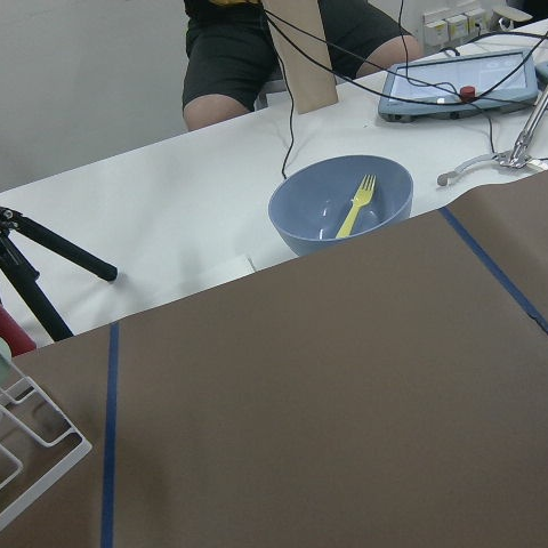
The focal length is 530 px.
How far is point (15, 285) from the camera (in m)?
0.658
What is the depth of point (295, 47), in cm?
104.4
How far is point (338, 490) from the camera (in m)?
0.403
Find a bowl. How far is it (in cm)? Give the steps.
Location: (311, 204)
Endpoints: (272, 222), (409, 175)
Span in the image = sqrt((409 - 272)^2 + (222 - 175)^2) = 145 px
Real span ≈ 19.5 cm
Depth = focal length * real span / span in the image = 530 * 19.5 / 145 = 71.3 cm
